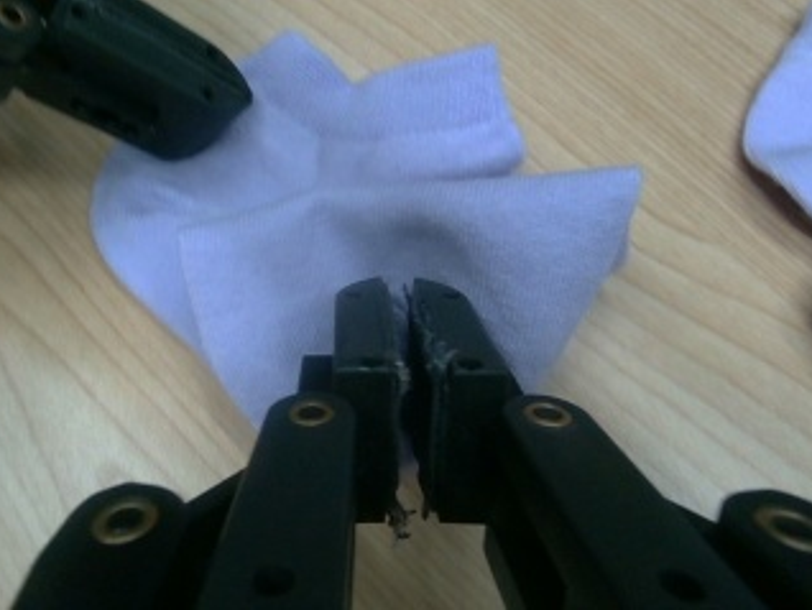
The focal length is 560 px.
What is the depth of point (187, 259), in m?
0.097
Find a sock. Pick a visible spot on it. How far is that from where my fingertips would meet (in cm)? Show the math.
Where the fingertips would meet: pixel (385, 335), depth ≈ 11.2 cm
Sock: pixel (407, 126), depth ≈ 12.6 cm
Ahead = object depth − fingertip depth = 12.6 − 11.2 = 1.4 cm
Right of the fingertips ≈ 0.6 cm
Down from the fingertips ≈ -4.7 cm
Distance = √(ahead² + right² + down²) = √(1.4² + 0.6² + (-4.7)²) = 4.9 cm
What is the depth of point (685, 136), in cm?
13.7
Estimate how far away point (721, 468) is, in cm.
10.8
